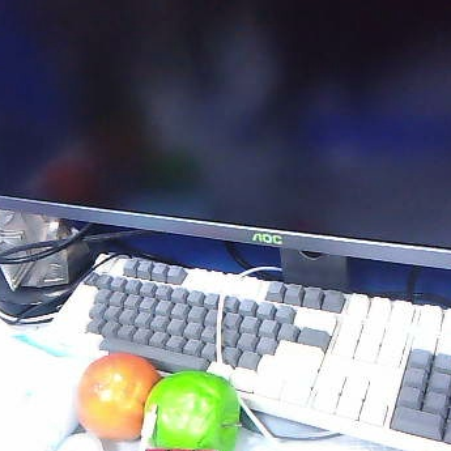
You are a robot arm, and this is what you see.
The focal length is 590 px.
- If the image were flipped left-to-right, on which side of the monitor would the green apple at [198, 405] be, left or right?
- right
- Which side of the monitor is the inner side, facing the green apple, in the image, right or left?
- left
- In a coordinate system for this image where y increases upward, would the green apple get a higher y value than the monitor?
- no
